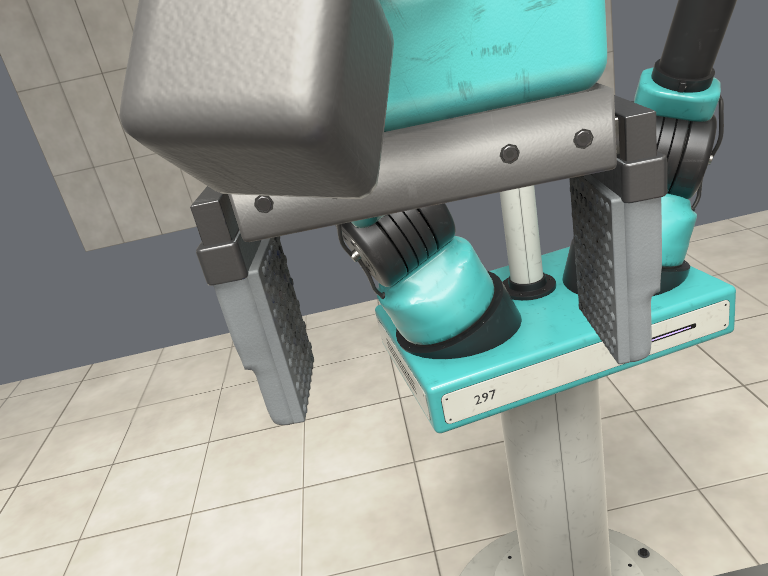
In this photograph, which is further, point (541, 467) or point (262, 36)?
point (541, 467)

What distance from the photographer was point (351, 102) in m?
0.066

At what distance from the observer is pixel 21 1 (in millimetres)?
4072

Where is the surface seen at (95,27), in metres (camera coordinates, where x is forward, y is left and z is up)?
(4.178, 1.930, 1.743)

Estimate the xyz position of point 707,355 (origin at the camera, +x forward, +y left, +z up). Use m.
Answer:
(2.110, -1.093, -0.228)

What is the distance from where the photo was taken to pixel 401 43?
138mm

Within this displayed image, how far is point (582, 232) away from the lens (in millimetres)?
196

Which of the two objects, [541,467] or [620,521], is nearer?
[541,467]

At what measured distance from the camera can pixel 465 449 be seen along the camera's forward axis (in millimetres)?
1929

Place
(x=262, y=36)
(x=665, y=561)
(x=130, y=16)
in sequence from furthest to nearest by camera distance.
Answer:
(x=130, y=16), (x=665, y=561), (x=262, y=36)

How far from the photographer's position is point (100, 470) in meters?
2.209

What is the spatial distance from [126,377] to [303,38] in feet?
9.853

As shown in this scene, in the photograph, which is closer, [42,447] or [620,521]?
[620,521]

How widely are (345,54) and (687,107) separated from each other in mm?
918

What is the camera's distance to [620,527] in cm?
155.8

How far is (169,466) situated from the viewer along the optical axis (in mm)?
2150

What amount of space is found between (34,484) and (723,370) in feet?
7.825

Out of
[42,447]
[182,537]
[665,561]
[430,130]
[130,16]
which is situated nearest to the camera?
[430,130]

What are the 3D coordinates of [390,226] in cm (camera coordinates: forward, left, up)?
(79.9, -0.8, 7.9)

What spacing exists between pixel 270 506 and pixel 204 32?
6.436ft

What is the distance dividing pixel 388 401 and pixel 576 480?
1.232 metres

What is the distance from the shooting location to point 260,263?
17.4 cm

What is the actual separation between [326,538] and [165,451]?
0.817 m
